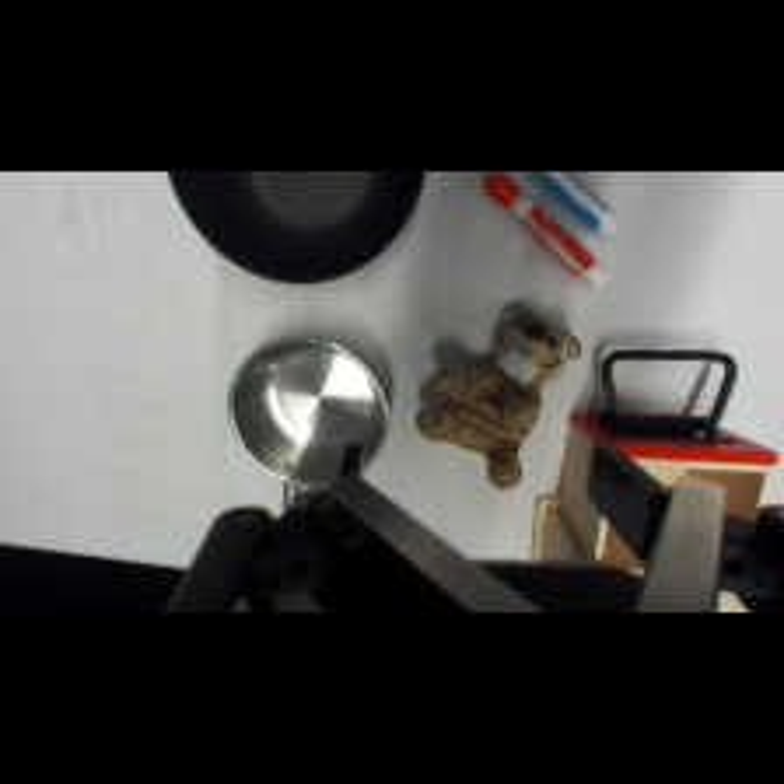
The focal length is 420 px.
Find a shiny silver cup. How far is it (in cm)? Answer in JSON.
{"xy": [309, 404], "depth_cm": 39.9}
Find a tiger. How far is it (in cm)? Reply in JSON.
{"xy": [495, 393], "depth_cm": 34.6}
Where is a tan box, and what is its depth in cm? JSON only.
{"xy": [673, 460], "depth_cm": 30.9}
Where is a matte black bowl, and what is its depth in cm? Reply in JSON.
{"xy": [299, 218], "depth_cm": 34.7}
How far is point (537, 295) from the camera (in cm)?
35.7
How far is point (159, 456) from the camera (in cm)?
42.8
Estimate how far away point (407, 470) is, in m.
0.418
